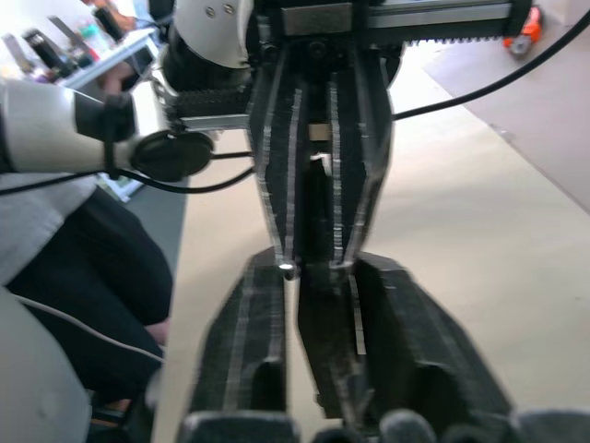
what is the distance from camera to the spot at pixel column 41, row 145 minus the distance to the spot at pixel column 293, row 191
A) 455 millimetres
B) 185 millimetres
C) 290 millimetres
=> B
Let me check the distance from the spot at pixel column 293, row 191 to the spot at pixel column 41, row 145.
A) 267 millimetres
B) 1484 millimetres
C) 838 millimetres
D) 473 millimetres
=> A
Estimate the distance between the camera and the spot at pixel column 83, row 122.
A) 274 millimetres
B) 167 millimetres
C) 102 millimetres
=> A
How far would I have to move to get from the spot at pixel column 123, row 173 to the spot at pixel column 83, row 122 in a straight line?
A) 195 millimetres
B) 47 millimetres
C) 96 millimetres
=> B
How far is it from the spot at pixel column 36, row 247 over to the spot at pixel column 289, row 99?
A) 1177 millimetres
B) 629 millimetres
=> B
